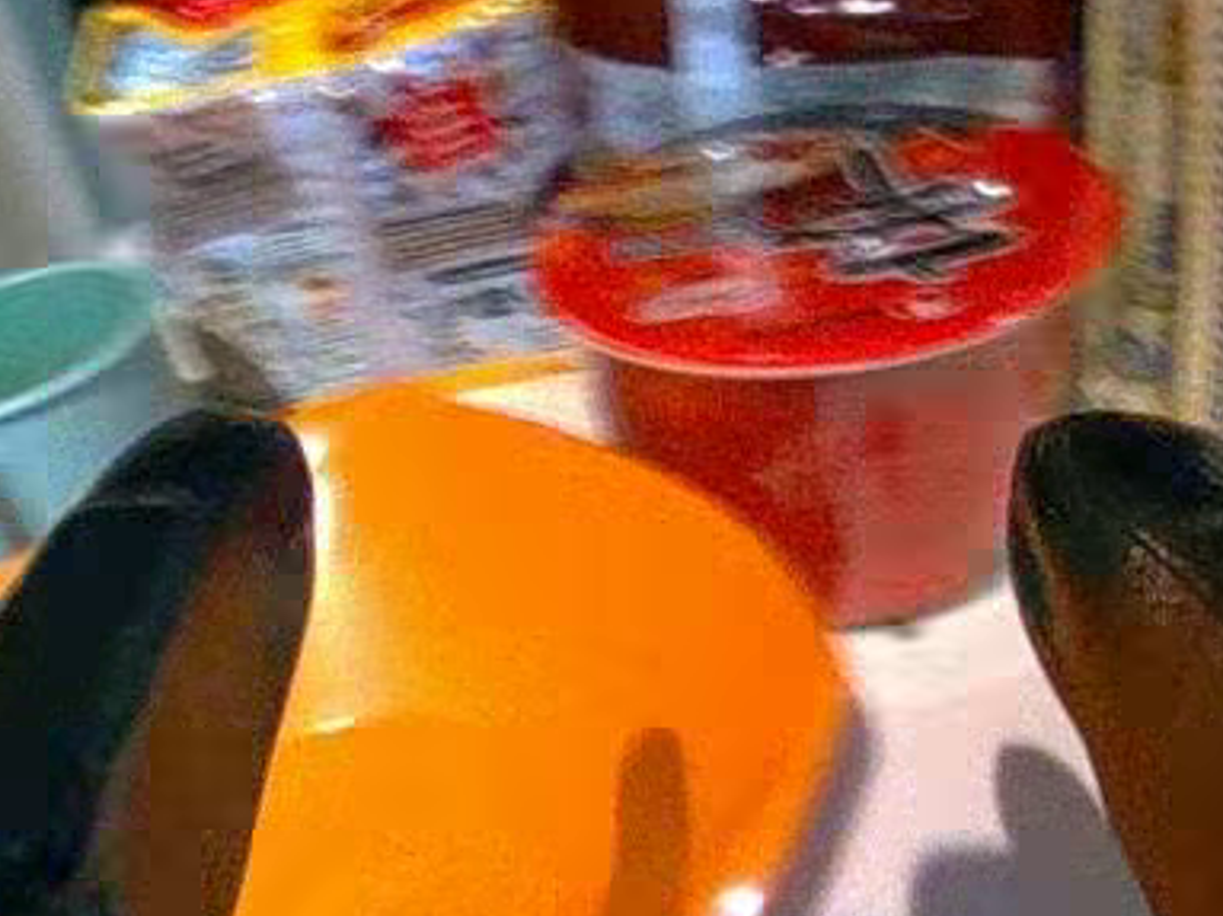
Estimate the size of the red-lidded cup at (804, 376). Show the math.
Physical span: about 9.7 cm
Endpoints: (598, 376), (1068, 376)
Span in pixels = 1068 - 598 = 470 px
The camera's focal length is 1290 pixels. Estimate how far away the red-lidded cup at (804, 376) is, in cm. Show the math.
Depth = focal length * physical span / span in pixels = 1290 * 9.7 / 470 = 26.6 cm
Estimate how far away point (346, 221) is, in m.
0.365
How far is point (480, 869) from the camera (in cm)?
24.9
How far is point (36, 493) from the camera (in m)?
0.306
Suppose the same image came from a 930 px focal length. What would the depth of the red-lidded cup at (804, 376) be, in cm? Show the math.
Depth = focal length * physical span / span in pixels = 930 * 9.7 / 470 = 19.2 cm
